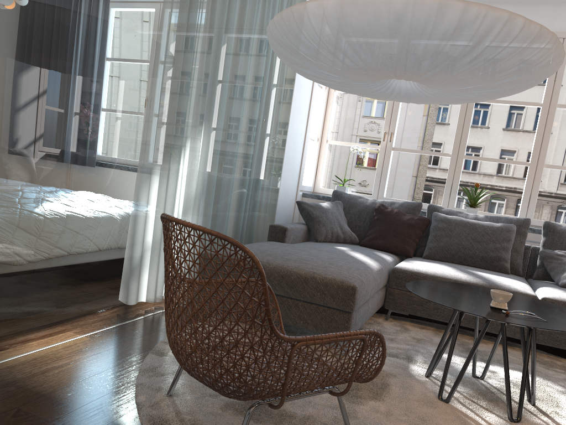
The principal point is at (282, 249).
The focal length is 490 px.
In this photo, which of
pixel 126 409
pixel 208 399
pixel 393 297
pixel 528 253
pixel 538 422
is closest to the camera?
pixel 126 409

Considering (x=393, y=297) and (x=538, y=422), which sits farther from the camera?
(x=393, y=297)

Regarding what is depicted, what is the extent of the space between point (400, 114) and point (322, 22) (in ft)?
200

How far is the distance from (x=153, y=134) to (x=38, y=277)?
3.16ft

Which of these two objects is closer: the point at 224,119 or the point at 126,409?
the point at 126,409

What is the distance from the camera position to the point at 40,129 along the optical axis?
1.94m

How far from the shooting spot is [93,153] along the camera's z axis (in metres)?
2.22

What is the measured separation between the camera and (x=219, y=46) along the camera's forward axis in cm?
302

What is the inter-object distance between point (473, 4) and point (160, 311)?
2.25m

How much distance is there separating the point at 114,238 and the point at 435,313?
7.08 ft

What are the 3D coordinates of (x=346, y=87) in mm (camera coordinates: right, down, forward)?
(354, -898, 2710)

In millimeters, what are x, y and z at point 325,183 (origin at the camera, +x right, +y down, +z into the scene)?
(5651, -8678, 64486)

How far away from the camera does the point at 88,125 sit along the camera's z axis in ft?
7.10

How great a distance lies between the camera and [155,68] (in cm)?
251

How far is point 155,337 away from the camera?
2.52m

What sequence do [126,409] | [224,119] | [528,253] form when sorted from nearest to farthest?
[126,409] < [224,119] < [528,253]

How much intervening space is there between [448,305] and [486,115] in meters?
59.5

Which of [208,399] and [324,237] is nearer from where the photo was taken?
[208,399]

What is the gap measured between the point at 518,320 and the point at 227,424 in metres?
1.20

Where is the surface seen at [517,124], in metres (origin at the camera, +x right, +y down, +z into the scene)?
(25.57, -13.61, 53.26)

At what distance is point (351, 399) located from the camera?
2.08 meters

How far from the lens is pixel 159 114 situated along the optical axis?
2607 millimetres

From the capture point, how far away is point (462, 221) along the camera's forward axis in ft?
13.1
